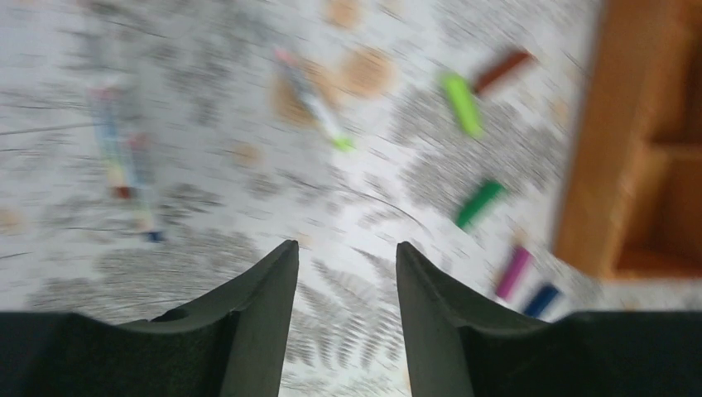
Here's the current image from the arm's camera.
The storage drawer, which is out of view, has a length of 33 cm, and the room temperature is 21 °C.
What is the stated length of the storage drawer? The stated length of the storage drawer is 33 cm.
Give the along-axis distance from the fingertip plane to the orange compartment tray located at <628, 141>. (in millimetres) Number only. 88
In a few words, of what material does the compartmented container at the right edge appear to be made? Brown wood
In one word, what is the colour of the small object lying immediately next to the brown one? Green
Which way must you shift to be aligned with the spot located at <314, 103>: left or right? left
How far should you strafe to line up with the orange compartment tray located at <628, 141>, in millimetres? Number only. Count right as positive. +172
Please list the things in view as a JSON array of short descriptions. ["brown compartmented box", "light green short stick-like object", "dark green short stick-like object", "brown short stick-like object", "magenta short stick-like object", "dark blue short stick-like object", "slender pen-like object with a green tip", "slender pen-like objects at the left", "pale surface with a grey and beige pattern", "two black gripper fingers"]
